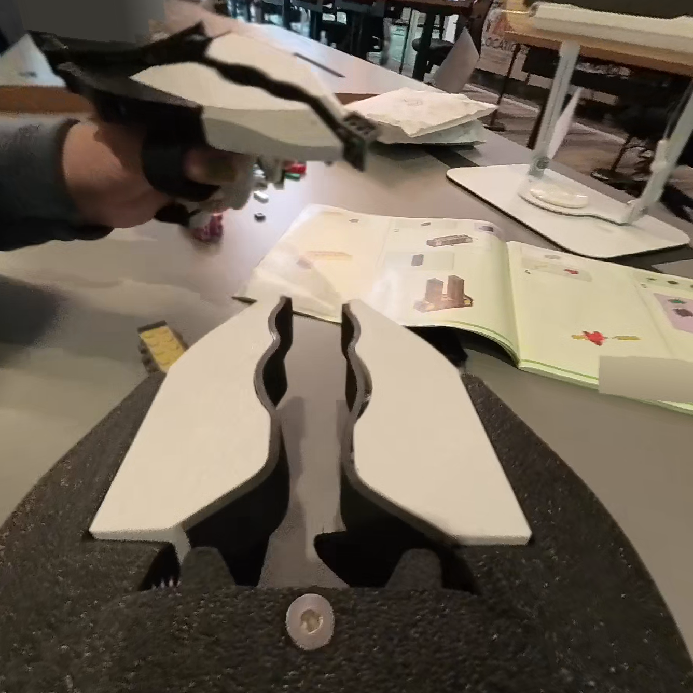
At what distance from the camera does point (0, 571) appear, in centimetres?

5.5 cm.

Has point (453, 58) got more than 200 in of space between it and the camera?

No.

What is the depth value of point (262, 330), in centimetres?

10.7 cm.

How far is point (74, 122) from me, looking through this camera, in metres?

0.208 m.

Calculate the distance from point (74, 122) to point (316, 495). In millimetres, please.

227 mm.

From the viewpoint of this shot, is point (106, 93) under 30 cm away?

Yes.

